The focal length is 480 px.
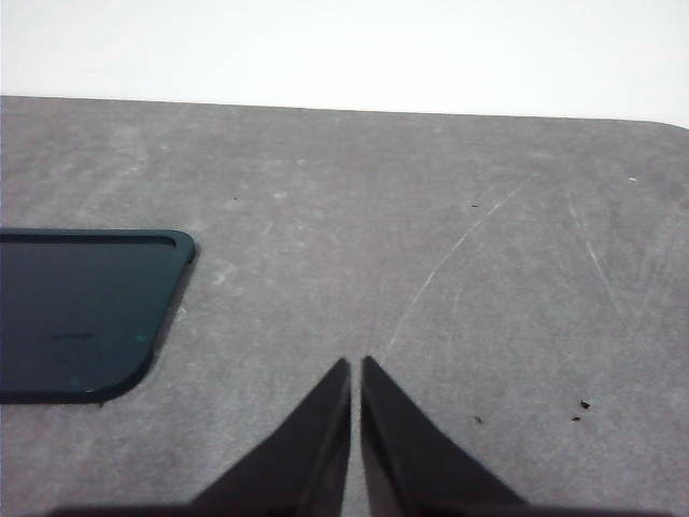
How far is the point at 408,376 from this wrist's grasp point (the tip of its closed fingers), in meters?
0.16

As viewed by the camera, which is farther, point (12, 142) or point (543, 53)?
point (543, 53)

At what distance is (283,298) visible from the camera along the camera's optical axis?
0.33 meters

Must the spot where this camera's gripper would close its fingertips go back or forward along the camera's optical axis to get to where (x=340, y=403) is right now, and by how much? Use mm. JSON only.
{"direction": "back", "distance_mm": 26}

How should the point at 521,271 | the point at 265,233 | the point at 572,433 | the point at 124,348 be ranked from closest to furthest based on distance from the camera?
the point at 572,433
the point at 124,348
the point at 521,271
the point at 265,233

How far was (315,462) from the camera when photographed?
0.250ft

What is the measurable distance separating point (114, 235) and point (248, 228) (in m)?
0.10

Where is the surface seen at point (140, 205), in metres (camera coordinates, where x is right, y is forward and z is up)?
(-0.186, 0.427, 0.045)

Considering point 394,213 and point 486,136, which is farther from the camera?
point 486,136

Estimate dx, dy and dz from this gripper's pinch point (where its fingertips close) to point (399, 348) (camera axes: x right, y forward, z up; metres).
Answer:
(0.028, 0.172, -0.026)

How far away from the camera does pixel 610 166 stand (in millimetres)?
556

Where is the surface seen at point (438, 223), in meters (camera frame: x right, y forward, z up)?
(0.075, 0.426, 0.029)

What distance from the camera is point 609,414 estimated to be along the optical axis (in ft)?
0.86

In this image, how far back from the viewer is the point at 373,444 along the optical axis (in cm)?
9.8

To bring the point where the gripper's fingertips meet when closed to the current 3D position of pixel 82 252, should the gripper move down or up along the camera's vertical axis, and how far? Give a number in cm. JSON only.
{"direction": "up", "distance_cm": 3.3}

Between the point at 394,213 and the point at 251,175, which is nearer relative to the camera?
the point at 394,213

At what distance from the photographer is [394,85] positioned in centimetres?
65.9

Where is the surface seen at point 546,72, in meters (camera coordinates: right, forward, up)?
(0.258, 0.652, 0.246)

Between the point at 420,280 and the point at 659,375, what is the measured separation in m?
0.16

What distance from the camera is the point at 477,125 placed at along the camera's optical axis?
25.84 inches

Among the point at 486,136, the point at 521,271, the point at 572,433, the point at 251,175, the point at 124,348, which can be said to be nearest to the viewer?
the point at 572,433

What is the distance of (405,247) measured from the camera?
15.37 inches

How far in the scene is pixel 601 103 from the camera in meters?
0.68

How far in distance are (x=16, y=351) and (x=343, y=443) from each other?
0.25 m

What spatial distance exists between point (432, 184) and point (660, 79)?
16.10 inches

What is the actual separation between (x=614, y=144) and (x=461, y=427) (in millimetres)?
513

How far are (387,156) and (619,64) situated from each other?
1.175 ft
